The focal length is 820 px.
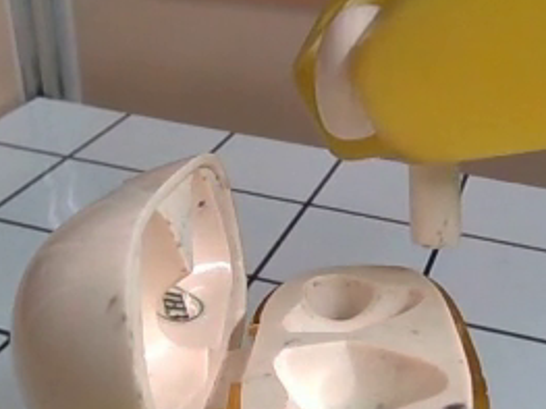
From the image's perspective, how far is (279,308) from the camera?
0.09 m

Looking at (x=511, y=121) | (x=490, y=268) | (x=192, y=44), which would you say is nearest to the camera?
(x=511, y=121)

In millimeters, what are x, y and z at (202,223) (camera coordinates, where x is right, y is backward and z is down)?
(-8, -99, 2)

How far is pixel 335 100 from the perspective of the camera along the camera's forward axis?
9.5cm

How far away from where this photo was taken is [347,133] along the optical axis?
98 mm

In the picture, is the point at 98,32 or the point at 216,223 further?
the point at 98,32

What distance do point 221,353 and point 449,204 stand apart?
3.3cm

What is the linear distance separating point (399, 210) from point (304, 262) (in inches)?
3.89

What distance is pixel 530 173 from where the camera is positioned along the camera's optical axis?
68.7cm

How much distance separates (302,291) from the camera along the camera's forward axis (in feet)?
0.30

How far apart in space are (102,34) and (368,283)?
2.436 feet

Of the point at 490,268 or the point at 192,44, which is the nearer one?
the point at 490,268

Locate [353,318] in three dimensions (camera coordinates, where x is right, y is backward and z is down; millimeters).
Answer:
(9, -85, 12)

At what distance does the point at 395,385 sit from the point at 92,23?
0.77m

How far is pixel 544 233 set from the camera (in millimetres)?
559

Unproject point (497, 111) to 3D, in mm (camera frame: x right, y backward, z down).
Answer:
(24, -87, -10)

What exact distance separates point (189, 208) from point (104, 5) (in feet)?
2.38

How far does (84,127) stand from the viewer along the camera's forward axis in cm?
71.0

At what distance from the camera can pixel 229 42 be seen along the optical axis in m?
0.74

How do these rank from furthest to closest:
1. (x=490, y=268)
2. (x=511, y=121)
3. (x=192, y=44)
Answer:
(x=192, y=44) → (x=490, y=268) → (x=511, y=121)

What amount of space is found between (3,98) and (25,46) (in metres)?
0.05

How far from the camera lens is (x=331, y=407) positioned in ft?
0.24
